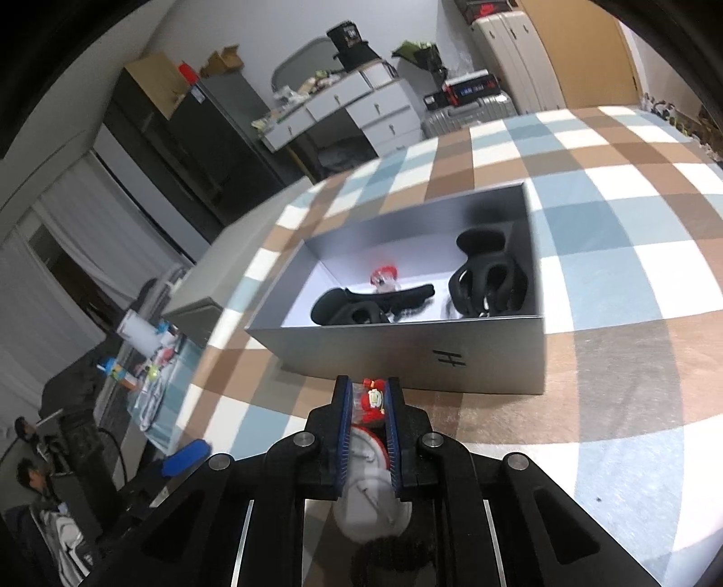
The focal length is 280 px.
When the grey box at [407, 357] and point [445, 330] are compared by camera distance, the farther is the grey box at [407, 357].
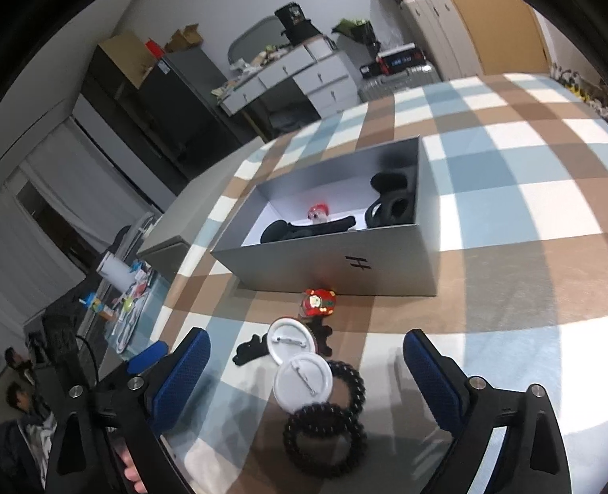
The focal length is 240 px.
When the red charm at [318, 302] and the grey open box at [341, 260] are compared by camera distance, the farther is the red charm.
